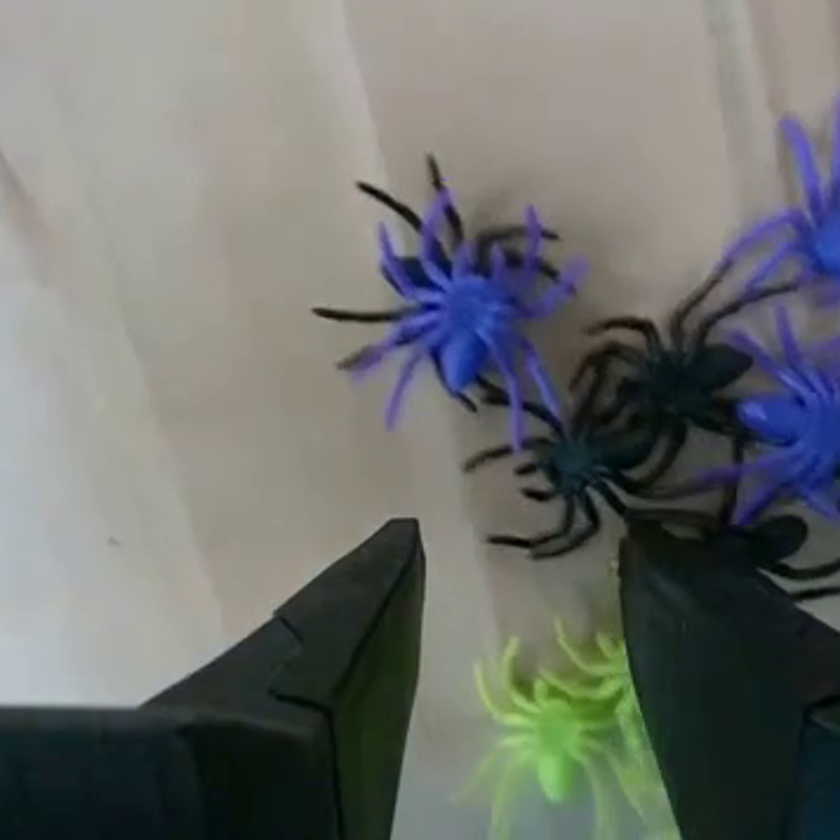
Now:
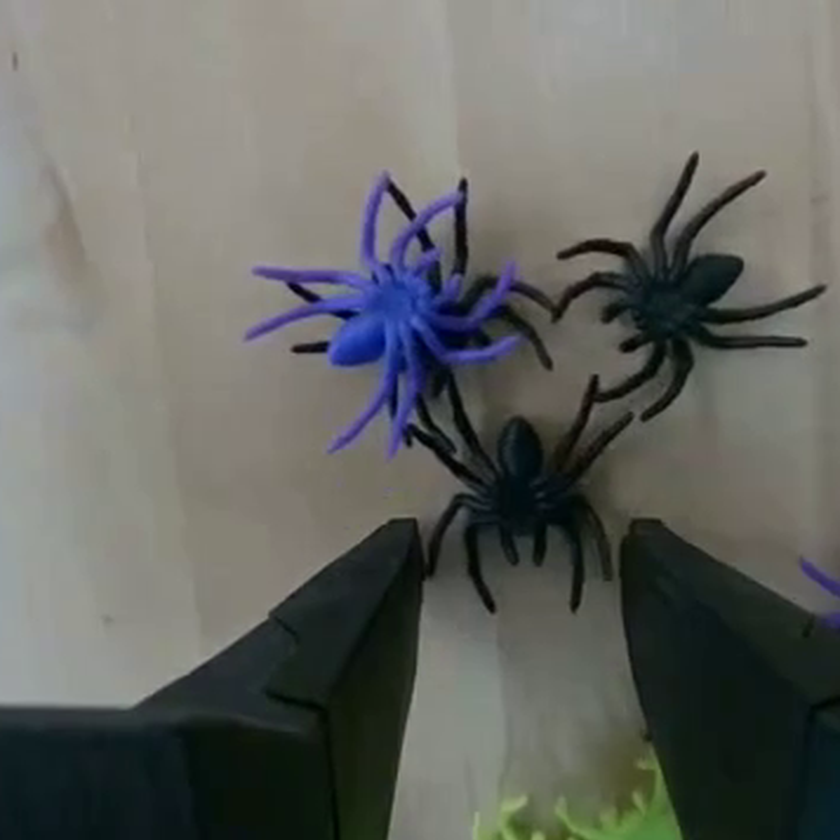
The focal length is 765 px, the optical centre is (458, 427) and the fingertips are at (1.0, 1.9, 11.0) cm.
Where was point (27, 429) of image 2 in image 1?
[11, 381]
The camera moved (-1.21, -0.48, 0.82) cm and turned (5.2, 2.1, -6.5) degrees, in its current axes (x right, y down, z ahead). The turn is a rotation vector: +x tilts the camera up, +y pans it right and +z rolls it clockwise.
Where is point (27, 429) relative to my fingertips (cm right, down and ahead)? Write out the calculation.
Match in image 1: (11, 381)
Lens distortion: small
Corrected for the turn = (11, 381) rotated by (-5.2, -2.1, 6.5) degrees = (-21, 397)
Parallax in x = -21 − 27 = -48 px
Pixels from centre = -21 − 458 = -479 px
Depth = (focal length × move right − pixels from centre × move ahead) ÷ parallax = (765 × (-1.21) − (-479) × 0.82) ÷ (-48) = (-925.65 − (-392.78)) ÷ (-48) = -532.87 ÷ (-48) = 11.1 cm
Right of the camera = (x − centre x) × depth ÷ focal length = (27 − 458) × 11.1 ÷ 765 = -6.3 cm
Down from the camera = (y − centre y) × depth ÷ focal length = (429 − 427) × 11.1 ÷ 765 = 0.0 cm
From the fingertips = (right, down, depth) − fingertips = (-6.3, 0.0, 11.1) − (1.0, 1.9, 11.0) = (-7.3, -1.9, 0.1) cm
Between the fingers? no
